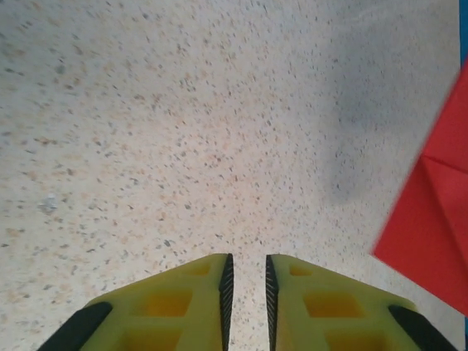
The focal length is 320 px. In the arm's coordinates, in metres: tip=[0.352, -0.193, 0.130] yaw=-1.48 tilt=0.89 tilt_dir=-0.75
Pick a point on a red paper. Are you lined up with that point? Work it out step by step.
Red paper: at (445, 238)
Where the gripper would land, going straight down: (109, 222)
Offset right in the picture ≈ 0.185 m
Offset up in the picture ≈ -0.016 m
Picture right, in the arm's axes = (cos(yaw), sin(yaw)) = (cos(-1.48), sin(-1.48)) = (0.091, -0.996)
Picture up, in the arm's axes = (-sin(yaw), cos(yaw)) = (0.996, 0.091)
Move = offset right × picture right + offset up × picture up = 0.185 × (0.091, -0.996) + (-0.016) × (0.996, 0.091) = (0.001, -0.186) m
Goal = tip + move = (0.352, -0.193) + (0.001, -0.186) = (0.353, -0.379) m
Distance to move = √(0.001² + (-0.186)²) = 0.186 m
Lined up (within 0.02 m)? 0.186 ≥ 0.02, so no
